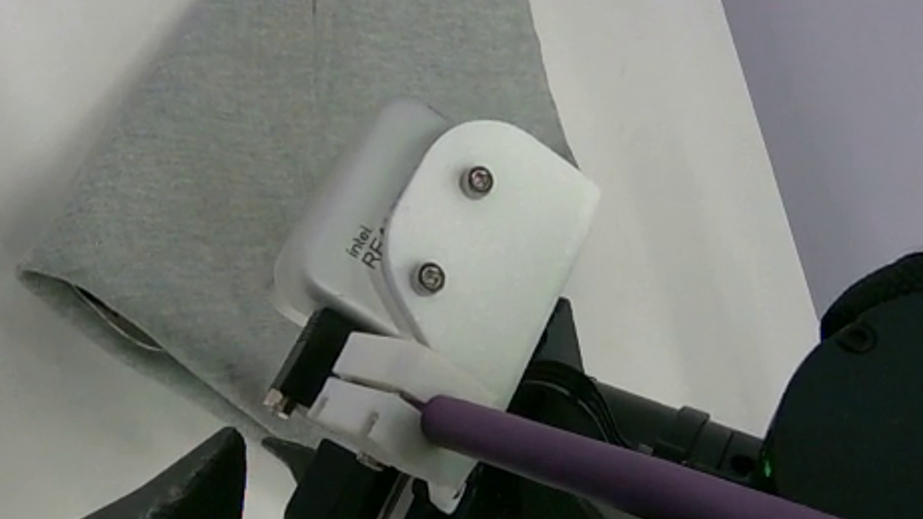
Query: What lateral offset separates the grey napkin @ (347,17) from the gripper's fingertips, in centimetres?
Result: 1.6 centimetres left
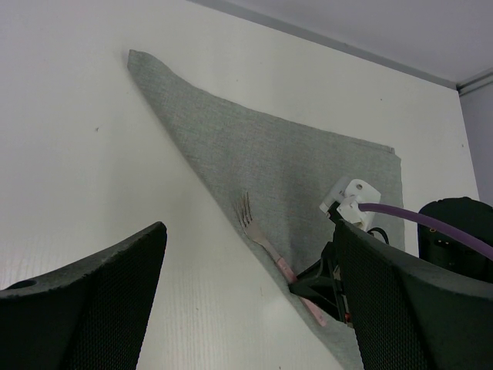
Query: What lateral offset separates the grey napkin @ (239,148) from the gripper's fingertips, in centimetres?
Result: 1.4 centimetres left
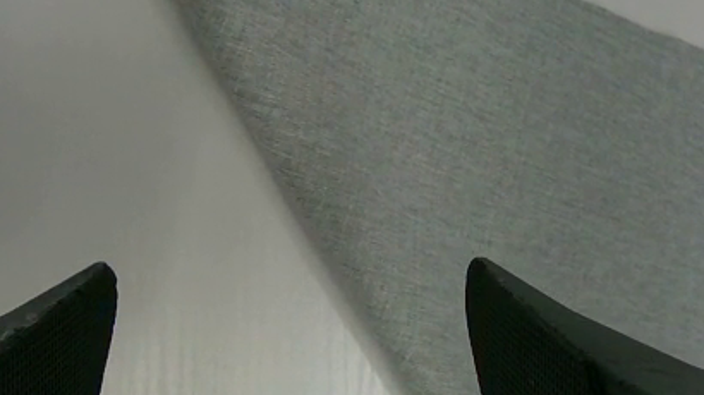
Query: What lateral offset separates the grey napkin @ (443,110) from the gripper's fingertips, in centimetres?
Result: 6.5 centimetres right
